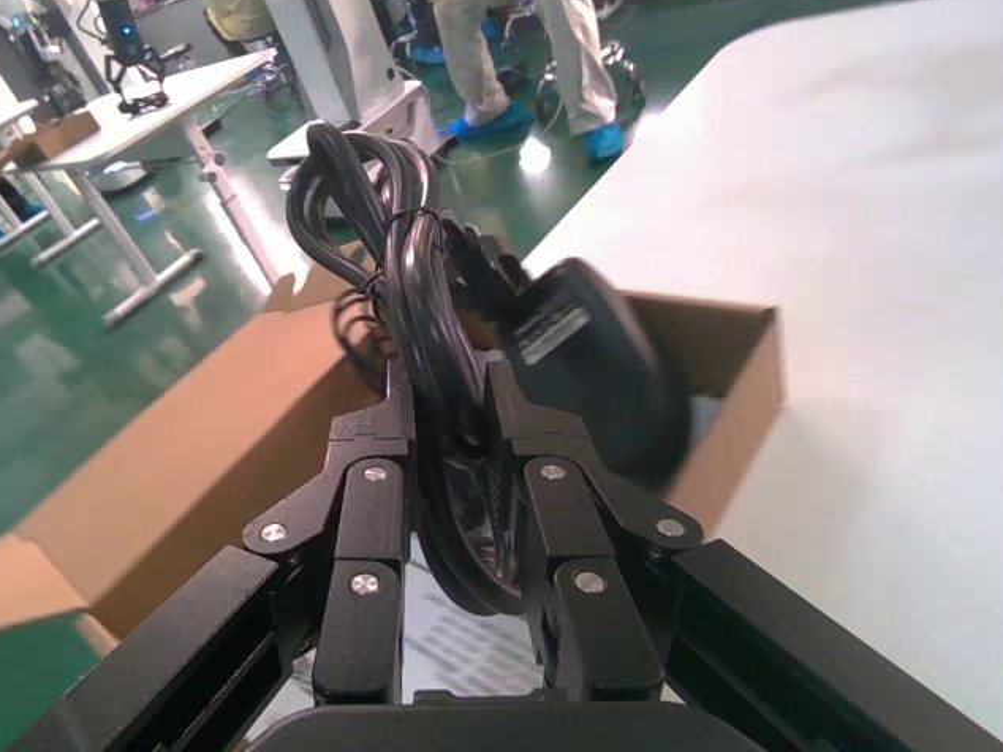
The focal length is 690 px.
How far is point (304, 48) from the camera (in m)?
2.28
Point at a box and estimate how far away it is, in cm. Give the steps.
Location: (76, 127)
Endpoints: (13, 159), (94, 119)
Apparent size = √((94 - 13)² + (159 - 119)²) = 90 px
Physical size ≈ 23.2 cm
Distance from the camera = focal length · physical size / apparent size = 690 · 23.2 / 90 = 177.9 cm
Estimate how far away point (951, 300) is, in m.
0.29
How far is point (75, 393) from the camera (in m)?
2.33
